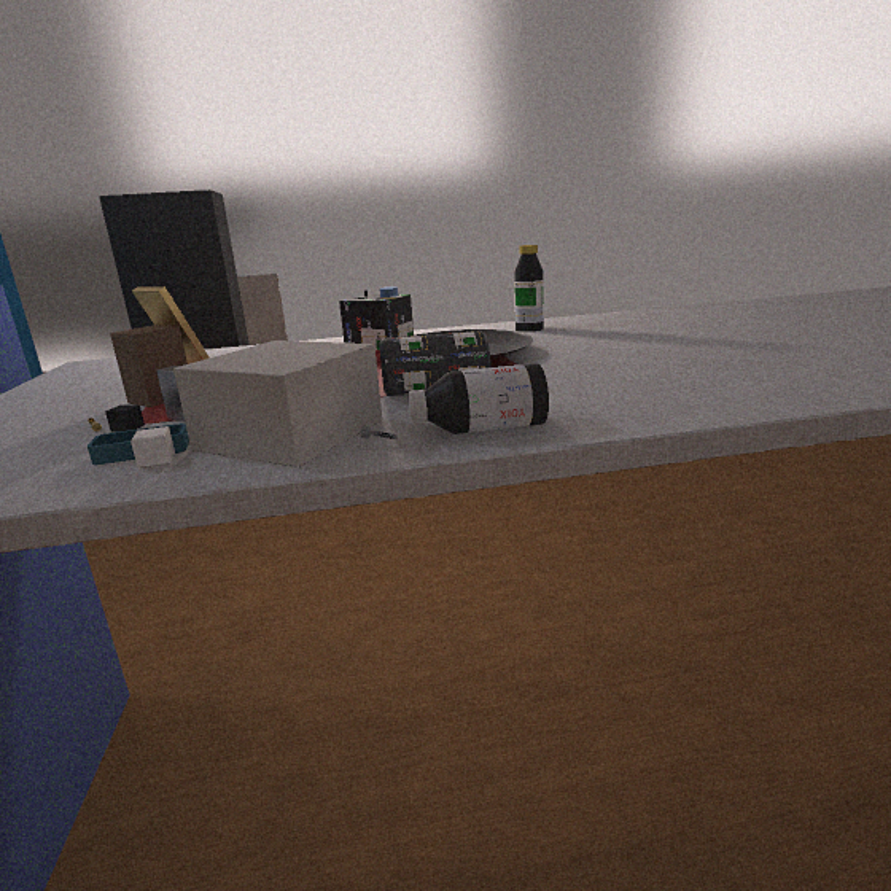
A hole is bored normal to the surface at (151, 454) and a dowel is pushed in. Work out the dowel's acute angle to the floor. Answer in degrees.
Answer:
0
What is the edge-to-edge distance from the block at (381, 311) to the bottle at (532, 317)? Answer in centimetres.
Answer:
18
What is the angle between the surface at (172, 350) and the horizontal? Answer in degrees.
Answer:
90
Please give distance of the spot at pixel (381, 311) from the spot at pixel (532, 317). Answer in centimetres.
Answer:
27
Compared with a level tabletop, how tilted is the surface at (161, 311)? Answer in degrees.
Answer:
67
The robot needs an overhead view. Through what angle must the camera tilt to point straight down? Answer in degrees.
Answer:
70
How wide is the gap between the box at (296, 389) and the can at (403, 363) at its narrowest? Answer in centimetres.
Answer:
6
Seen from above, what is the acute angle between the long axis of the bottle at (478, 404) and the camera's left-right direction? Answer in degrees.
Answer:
9
